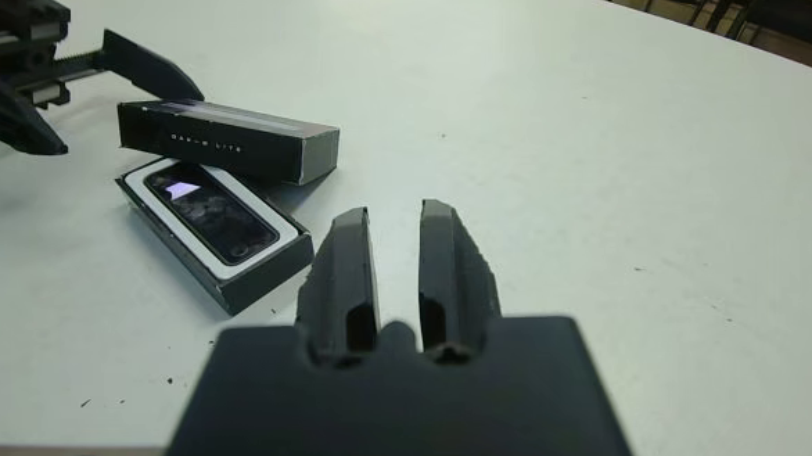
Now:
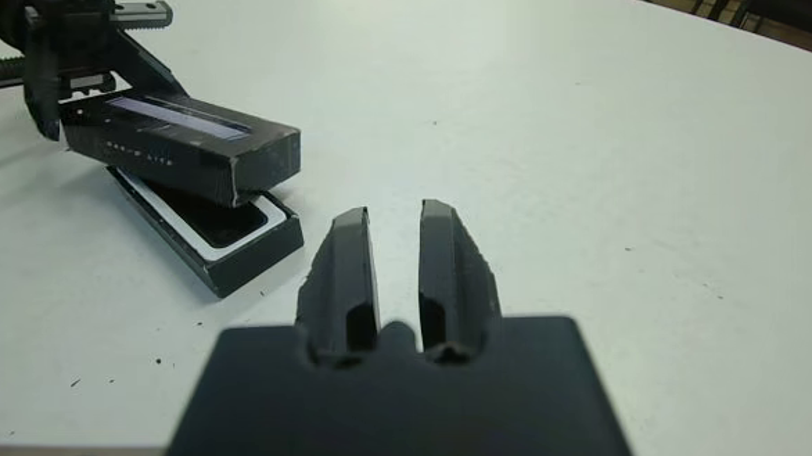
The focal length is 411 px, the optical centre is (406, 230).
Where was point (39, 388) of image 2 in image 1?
[48, 407]
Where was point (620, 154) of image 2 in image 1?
[626, 171]
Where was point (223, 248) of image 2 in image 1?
[235, 266]
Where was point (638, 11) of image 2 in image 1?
[636, 21]
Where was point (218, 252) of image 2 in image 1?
[230, 270]
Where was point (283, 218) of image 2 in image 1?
[295, 234]
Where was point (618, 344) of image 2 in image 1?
[628, 366]
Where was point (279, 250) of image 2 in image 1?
[290, 267]
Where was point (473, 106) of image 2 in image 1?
[480, 118]
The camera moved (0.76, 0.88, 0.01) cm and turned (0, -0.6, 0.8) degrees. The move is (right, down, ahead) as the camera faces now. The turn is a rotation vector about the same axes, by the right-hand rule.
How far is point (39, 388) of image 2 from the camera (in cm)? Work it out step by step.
Same point in image 1: (48, 407)
Lens distortion: small
With the camera's turn undone = (48, 407) rotated by (0, 0.6, -0.8) degrees = (58, 410)
Shift in y = 410 - 388 = 22 px
Pixels from centre = 410 - 230 = 180 px
Depth = (focal length · move down - pixels from centre · move ahead) / shift = (411 · 0.88 - 180 · 0.01) / 22 = (361.68 - 1.8) / 22 = 359.88 / 22 = 16.4 cm
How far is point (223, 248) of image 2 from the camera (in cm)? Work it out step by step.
Same point in image 1: (235, 266)
Lens distortion: small
With the camera's turn undone = (235, 266) rotated by (0, 0.6, -0.8) degrees = (241, 268)
Shift in y = 268 - 248 = 20 px
Pixels from centre = 268 - 230 = 38 px
Depth = (focal length · move down - pixels from centre · move ahead) / shift = (411 · 0.88 - 38 · 0.01) / 20 = (361.68 - 0.38) / 20 = 361.3 / 20 = 18.1 cm
